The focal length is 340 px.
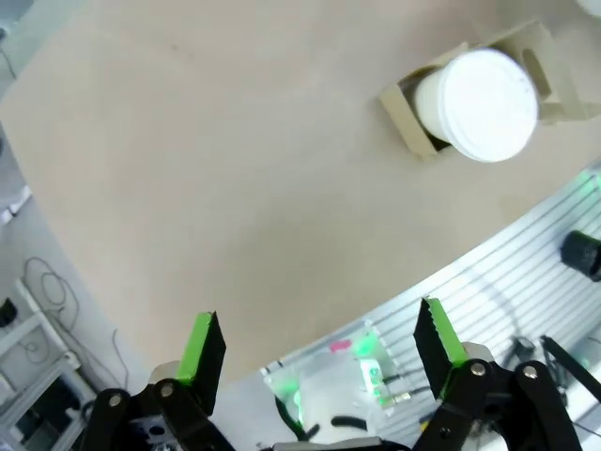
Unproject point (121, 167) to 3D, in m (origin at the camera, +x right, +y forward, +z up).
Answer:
(-0.241, 0.412, 0.085)

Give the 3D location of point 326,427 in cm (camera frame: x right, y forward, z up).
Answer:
(3.9, 45.4, -29.7)

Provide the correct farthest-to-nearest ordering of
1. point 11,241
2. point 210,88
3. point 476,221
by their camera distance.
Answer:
1. point 11,241
2. point 476,221
3. point 210,88

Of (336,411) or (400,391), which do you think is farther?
(400,391)

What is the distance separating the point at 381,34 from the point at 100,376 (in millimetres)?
2079

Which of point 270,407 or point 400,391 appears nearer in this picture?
point 400,391

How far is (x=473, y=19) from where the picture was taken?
1.153 feet

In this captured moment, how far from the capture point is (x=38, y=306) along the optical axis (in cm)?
151.7

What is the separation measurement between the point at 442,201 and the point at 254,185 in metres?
0.240

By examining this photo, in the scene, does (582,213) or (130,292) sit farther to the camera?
(582,213)

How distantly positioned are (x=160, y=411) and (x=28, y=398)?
69.94 inches

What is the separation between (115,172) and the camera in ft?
1.359

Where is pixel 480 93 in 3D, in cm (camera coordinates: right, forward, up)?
(13.5, 21.7, 10.3)

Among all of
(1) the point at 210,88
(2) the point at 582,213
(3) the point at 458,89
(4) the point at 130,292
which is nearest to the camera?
(3) the point at 458,89

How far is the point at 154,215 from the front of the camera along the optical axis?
1.401ft

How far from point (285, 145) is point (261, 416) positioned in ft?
5.154

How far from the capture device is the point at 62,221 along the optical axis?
43.3 centimetres

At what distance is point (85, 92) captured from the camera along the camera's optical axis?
0.387 metres

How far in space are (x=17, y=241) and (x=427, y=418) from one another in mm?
2062

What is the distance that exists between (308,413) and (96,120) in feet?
1.844

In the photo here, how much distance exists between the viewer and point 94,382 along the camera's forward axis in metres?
1.626

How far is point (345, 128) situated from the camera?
396 millimetres

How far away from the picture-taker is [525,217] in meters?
0.552
